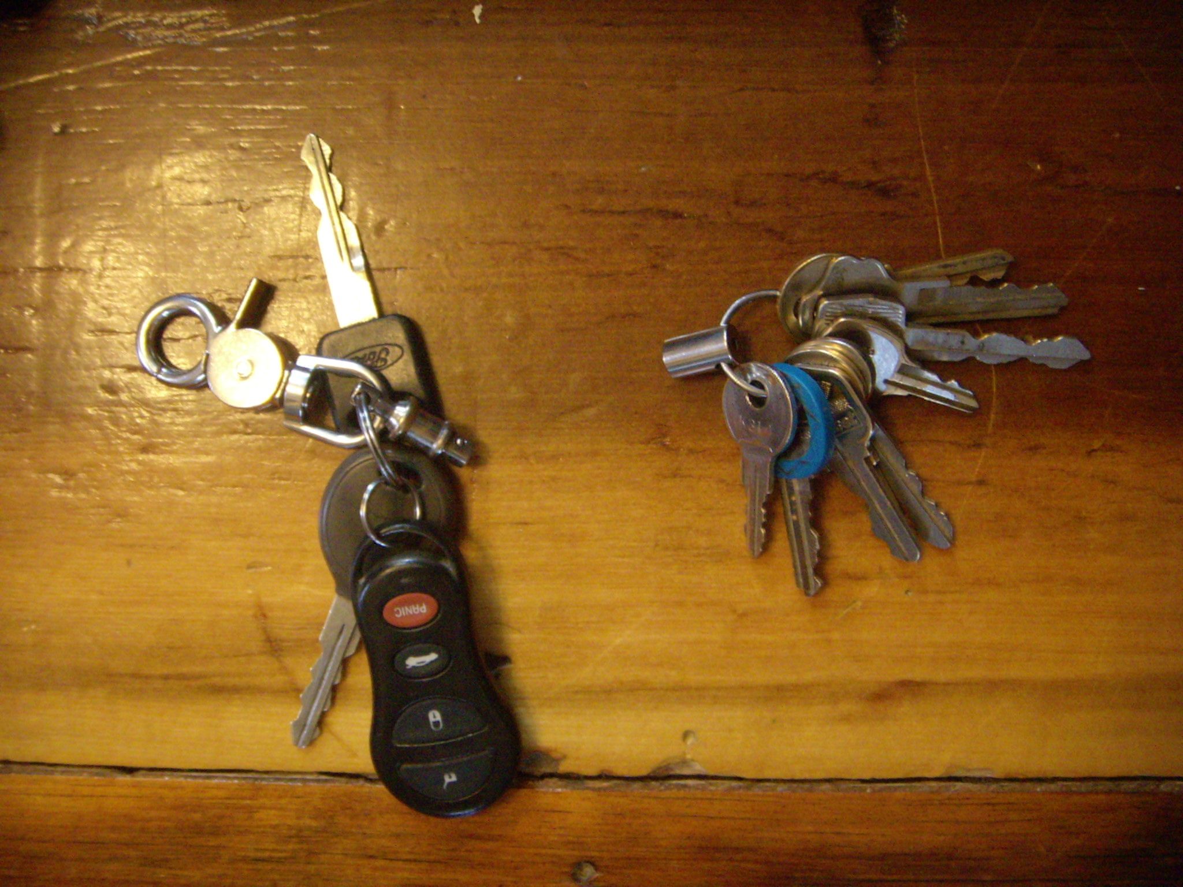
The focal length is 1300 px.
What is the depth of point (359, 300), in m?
0.314
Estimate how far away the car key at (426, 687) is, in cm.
30.5
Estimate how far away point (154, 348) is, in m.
0.315
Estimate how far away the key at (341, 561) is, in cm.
31.2
